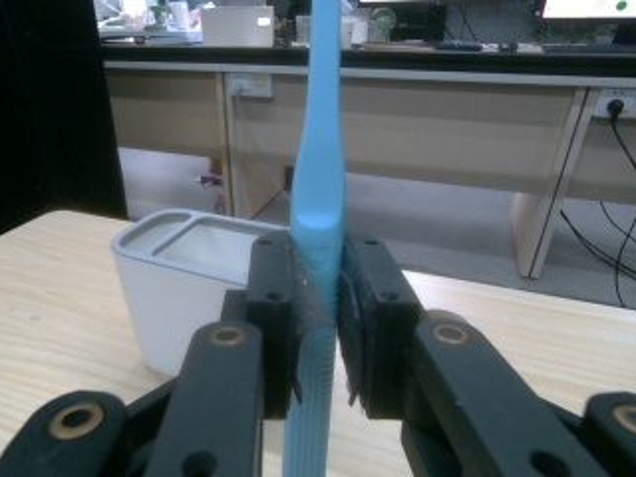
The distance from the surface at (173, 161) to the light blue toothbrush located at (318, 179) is 283.9 cm.
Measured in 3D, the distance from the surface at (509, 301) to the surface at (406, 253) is 140.7 cm.
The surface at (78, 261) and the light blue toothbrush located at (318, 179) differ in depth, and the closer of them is the light blue toothbrush located at (318, 179).
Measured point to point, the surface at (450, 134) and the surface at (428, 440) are 150.3 cm apart.
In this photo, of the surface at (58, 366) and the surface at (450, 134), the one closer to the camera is the surface at (58, 366).
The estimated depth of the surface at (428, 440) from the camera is 7.3 cm.
